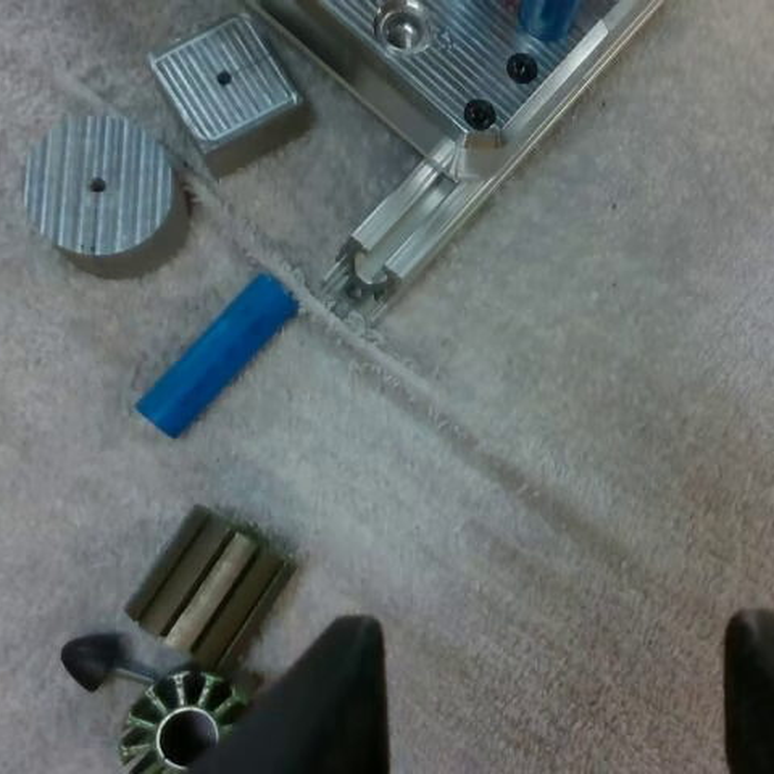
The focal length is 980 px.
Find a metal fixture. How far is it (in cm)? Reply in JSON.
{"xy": [105, 197], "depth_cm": 32.9}
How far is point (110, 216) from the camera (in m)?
0.329
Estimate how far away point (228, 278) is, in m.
0.360
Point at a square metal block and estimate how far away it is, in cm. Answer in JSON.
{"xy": [223, 79], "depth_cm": 33.9}
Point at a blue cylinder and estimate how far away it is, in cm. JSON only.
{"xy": [187, 387], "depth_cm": 33.8}
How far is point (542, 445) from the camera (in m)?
0.369
